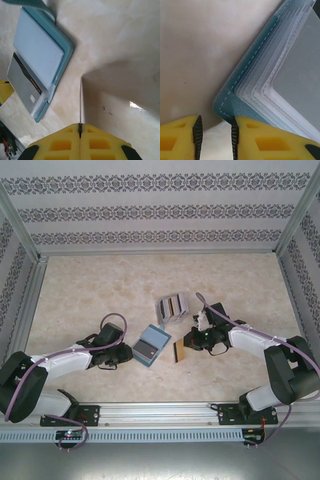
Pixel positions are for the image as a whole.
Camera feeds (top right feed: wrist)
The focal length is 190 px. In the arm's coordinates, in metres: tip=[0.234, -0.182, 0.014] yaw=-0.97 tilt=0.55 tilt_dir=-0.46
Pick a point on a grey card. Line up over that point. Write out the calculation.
Grey card: pixel (314, 78)
Spot straight below the gripper: (213, 121)
Offset right in the image ~ 0.051 m
Offset up in the image ~ 0.021 m
Image right, in the arm's axes = (cos(yaw), sin(yaw)) = (cos(-0.97), sin(-0.97)) = (0.565, -0.825)
Image up, in the arm's axes = (-sin(yaw), cos(yaw)) = (0.825, 0.565)
Move = offset right * image right + offset up * image up = 0.051 * (0.565, -0.825) + 0.021 * (0.825, 0.565) = (0.046, -0.030) m
Target = tip + move = (0.234, -0.182) + (0.046, -0.030) = (0.280, -0.212) m
Length of the move = sqrt(0.046**2 + (-0.030)**2) = 0.055 m
Lined up before the move (within 0.02 m)? 0.055 >= 0.02, so no
